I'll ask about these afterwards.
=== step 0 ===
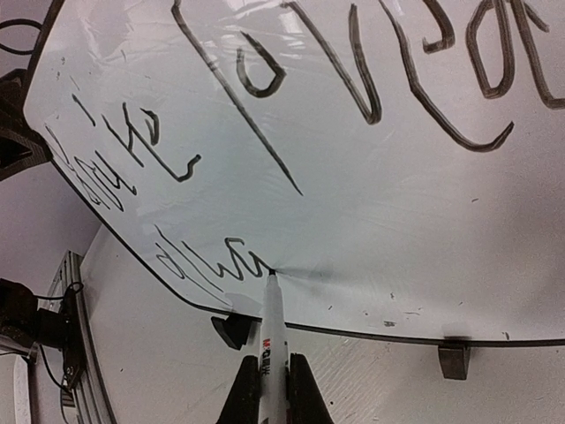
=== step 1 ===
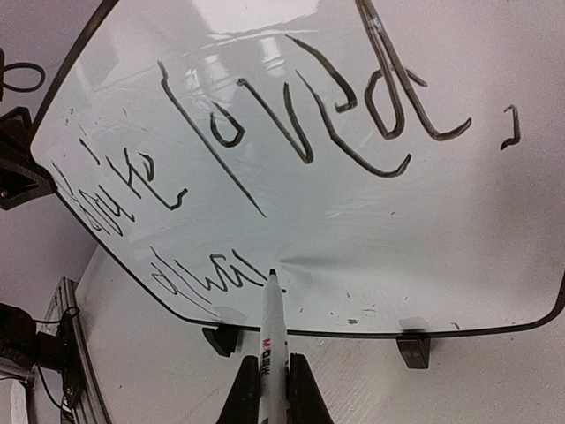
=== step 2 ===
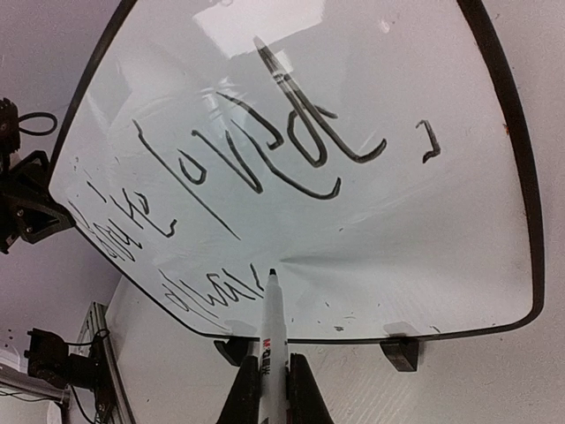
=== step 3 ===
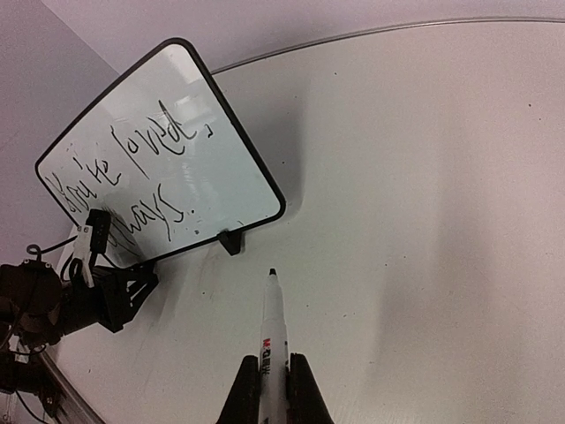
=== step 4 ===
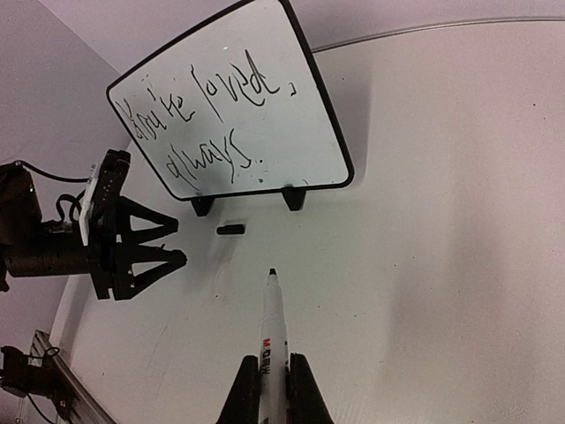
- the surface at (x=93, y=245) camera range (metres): 0.25
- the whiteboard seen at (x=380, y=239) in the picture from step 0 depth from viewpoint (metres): 0.10
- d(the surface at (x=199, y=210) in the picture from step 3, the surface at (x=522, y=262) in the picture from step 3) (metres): 0.33
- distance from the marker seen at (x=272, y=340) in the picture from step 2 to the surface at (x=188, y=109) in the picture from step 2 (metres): 0.09
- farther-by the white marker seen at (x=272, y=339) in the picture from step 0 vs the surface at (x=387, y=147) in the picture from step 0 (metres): 0.03
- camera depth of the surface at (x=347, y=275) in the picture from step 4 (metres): 0.29
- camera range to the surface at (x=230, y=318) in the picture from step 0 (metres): 0.22
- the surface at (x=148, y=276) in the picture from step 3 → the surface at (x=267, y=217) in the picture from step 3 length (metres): 0.19
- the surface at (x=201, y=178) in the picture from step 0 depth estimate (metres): 0.11
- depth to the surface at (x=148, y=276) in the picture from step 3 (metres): 0.38
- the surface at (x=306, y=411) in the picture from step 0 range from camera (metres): 0.06
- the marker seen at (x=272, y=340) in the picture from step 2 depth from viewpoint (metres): 0.10
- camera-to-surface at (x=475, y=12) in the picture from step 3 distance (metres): 0.36
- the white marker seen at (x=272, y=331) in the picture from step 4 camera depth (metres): 0.10
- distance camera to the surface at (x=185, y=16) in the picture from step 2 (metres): 0.08
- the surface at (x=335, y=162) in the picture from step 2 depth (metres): 0.10
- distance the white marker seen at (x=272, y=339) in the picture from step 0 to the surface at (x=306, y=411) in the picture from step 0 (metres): 0.04
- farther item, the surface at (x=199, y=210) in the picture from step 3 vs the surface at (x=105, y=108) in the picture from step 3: surface at (x=199, y=210) in the picture from step 3
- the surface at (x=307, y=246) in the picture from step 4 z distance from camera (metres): 0.33
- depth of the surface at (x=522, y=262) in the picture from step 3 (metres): 0.20
